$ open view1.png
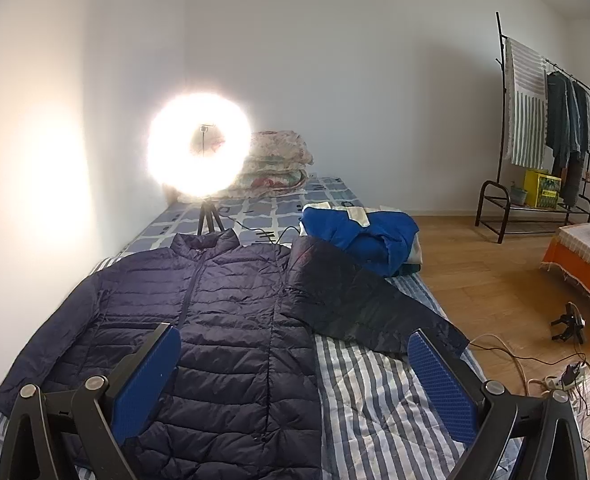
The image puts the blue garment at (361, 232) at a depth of 0.69m.
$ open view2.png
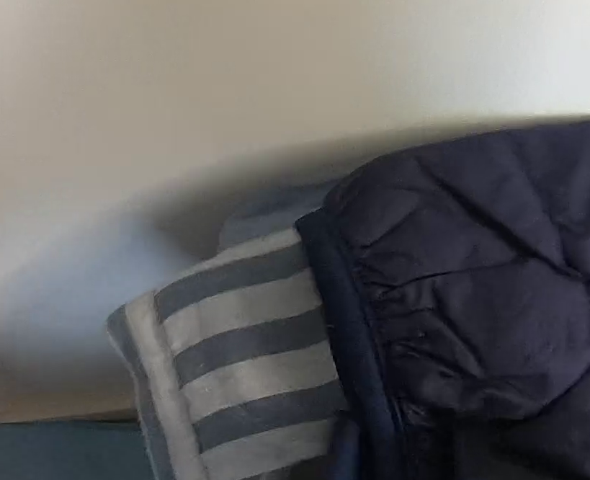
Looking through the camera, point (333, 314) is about 0.13m away.
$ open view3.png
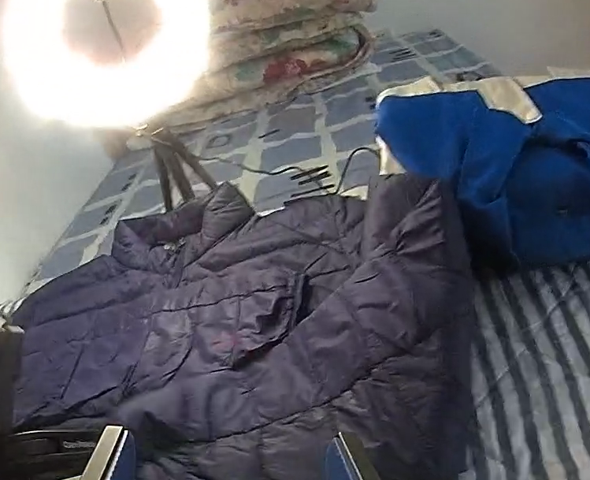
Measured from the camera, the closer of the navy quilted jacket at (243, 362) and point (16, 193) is the navy quilted jacket at (243, 362).
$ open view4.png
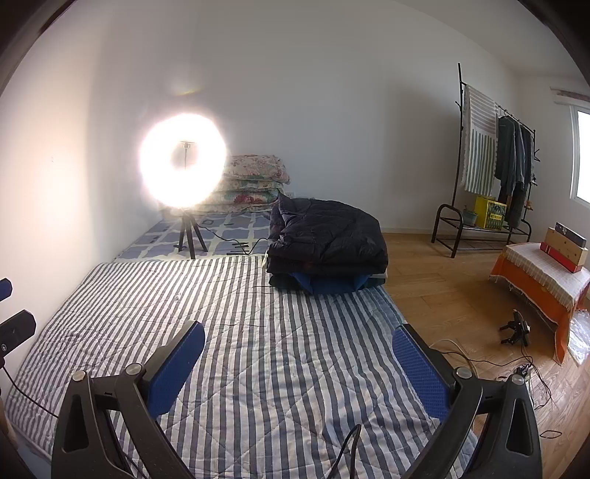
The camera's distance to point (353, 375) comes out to 0.35m.
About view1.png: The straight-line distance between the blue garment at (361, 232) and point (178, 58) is 1.42m.
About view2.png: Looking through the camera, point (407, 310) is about 0.13m away.
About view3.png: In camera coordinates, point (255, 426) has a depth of 0.35m.
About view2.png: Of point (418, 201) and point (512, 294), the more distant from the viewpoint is point (418, 201).
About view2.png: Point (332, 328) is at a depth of 0.13m.
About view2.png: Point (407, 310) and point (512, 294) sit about 0.03m from each other.
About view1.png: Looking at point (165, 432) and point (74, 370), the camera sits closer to point (165, 432).
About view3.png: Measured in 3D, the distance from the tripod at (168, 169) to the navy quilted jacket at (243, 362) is 0.38m.
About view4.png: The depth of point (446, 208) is 1.89m.
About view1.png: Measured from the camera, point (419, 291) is 0.63m away.
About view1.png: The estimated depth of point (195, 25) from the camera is 1.29m.
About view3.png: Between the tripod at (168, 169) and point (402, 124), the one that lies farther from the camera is the tripod at (168, 169).
